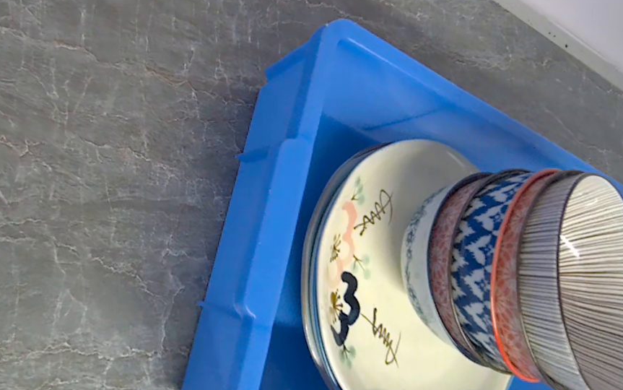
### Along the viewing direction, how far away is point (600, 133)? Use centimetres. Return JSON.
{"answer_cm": 62.7}

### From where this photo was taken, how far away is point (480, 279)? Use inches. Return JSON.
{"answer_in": 11.7}

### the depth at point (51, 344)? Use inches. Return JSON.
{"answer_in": 10.8}

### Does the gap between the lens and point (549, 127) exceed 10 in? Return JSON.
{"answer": true}

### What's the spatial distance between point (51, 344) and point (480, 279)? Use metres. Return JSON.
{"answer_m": 0.248}

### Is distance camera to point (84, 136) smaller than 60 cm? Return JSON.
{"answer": true}

